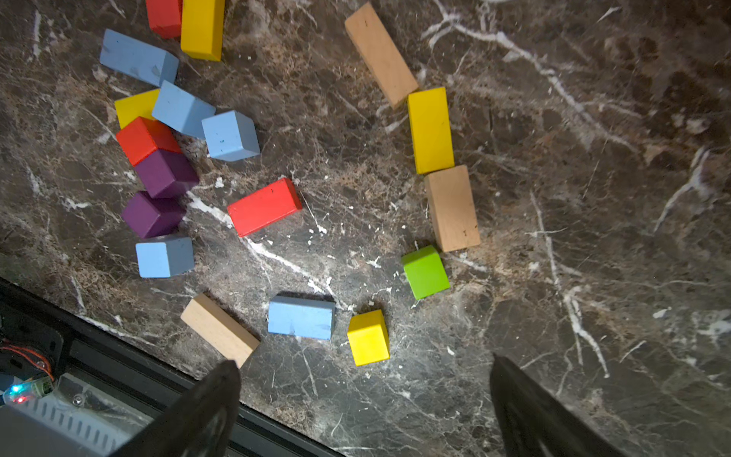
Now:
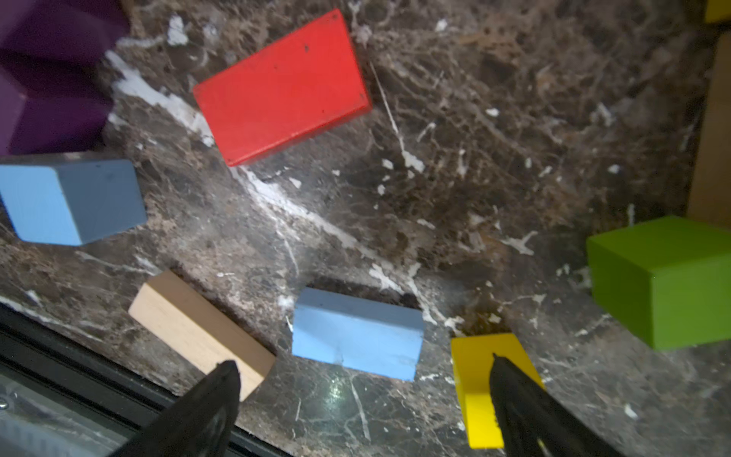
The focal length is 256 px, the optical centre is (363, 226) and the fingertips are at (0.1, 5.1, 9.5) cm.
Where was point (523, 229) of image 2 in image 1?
[374, 255]
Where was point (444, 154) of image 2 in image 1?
[334, 225]
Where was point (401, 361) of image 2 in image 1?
[323, 327]
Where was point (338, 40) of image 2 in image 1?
[284, 188]
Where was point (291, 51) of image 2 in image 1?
[267, 191]
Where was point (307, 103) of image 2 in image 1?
[273, 209]
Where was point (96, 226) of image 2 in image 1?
[175, 268]
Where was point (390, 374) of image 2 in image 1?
[319, 339]
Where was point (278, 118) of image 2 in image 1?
[262, 215]
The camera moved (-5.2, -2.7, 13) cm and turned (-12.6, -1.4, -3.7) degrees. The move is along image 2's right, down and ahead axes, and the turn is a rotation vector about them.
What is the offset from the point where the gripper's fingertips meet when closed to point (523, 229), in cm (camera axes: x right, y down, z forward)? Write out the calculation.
Same point in image 1: (374, 255)
Lens distortion: small
Without the rotation = (374, 255) rotated by (12.6, 1.4, 3.7) degrees = (380, 199)
Parallax in x = 380 − 523 = -143 px
Pixels from centre = 380 − 363 = 17 px
Depth = (focal length × move right − pixels from centre × move ahead) ÷ parallax = (256 × (-5.2) − 17 × 13) ÷ (-143) = (-1331.2 − 221) ÷ (-143) = -1552.2 ÷ (-143) = 10.9 cm
Right of the camera = (x − centre x) × depth ÷ focal length = (523 − 363) × 10.9 ÷ 256 = 6.8 cm
Down from the camera = (y − centre y) × depth ÷ focal length = (229 − 226) × 10.9 ÷ 256 = 0.1 cm
Offset = (right, down, depth) − fingertips = (6.8, 0.1, 10.9) − (0.1, 5.1, 9.5) = (6.7, -5.0, 1.4) cm
If I closed now, would that point be between the fingertips? no
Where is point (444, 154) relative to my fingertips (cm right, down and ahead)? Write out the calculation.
Same point in image 1: (334, 225)
Lens distortion: small
Without the rotation = (334, 225) rotated by (12.6, 1.4, 3.7) degrees = (342, 166)
Parallax in x = 342 − 444 = -102 px
Pixels from centre = 342 − 363 = -21 px
Depth = (focal length × move right − pixels from centre × move ahead) ÷ parallax = (256 × (-5.2) − (-21) × 13) ÷ (-102) = (-1331.2 − (-273)) ÷ (-102) = -1058.2 ÷ (-102) = 10.4 cm
Right of the camera = (x − centre x) × depth ÷ focal length = (444 − 363) × 10.4 ÷ 256 = 3.3 cm
Down from the camera = (y − centre y) × depth ÷ focal length = (154 − 226) × 10.4 ÷ 256 = -2.9 cm
Offset = (right, down, depth) − fingertips = (3.3, -2.9, 10.4) − (0.1, 5.1, 9.5) = (3.2, -8.0, 0.9) cm
If I closed now, would that point be between the fingertips? no
